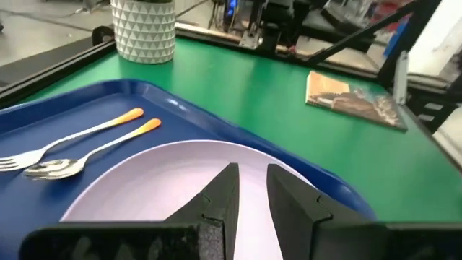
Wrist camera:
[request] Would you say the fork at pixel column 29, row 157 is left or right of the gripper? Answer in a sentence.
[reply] To line up with the fork at pixel column 29, row 157, the gripper must shift left.
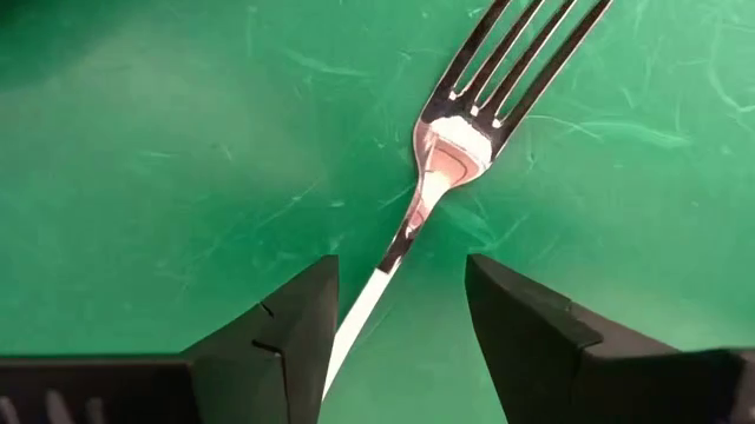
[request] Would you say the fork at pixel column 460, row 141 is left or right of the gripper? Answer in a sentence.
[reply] To line up with the fork at pixel column 460, row 141, the gripper must shift right.
